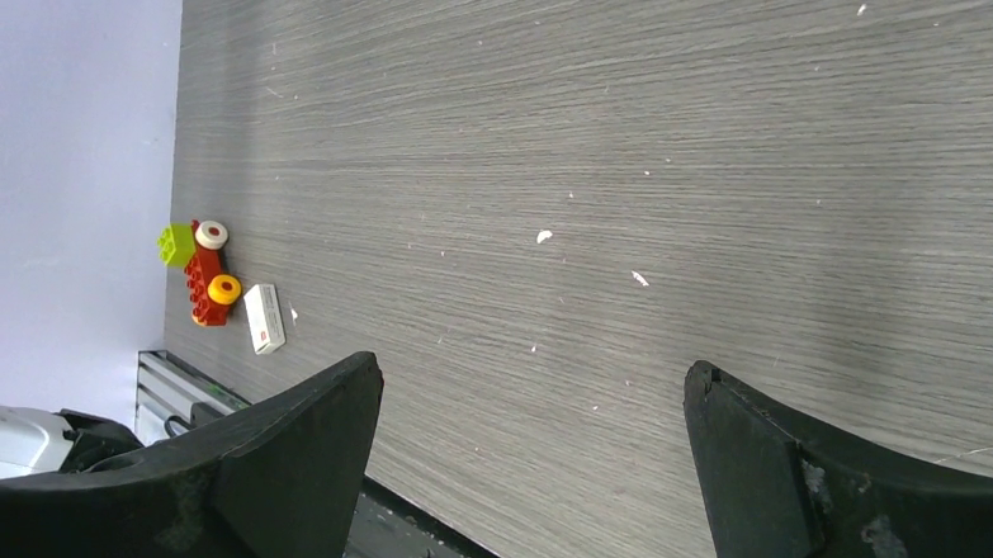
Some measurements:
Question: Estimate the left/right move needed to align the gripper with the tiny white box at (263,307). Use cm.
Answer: Maybe 24.1 centimeters left.

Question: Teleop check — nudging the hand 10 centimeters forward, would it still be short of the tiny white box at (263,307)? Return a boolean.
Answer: True

